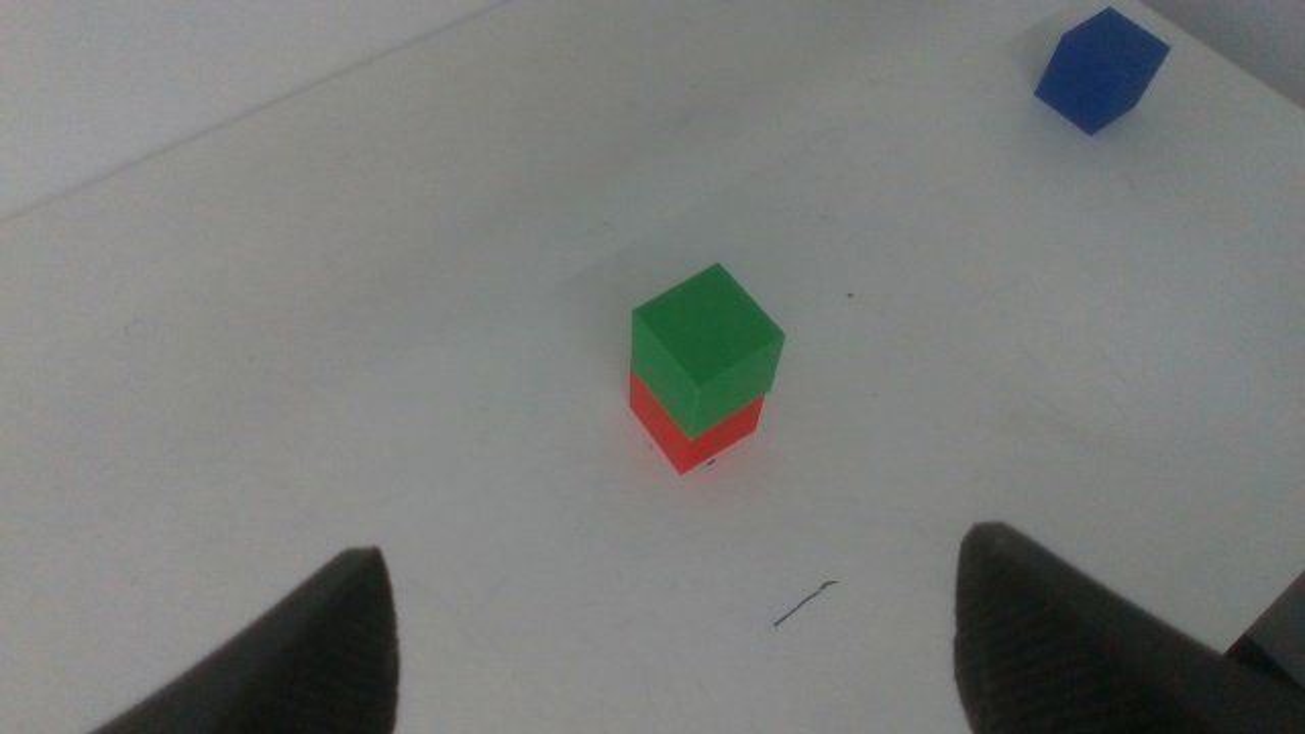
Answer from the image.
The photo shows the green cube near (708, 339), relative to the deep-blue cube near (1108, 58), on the left.
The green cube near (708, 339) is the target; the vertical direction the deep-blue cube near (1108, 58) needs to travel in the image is down.
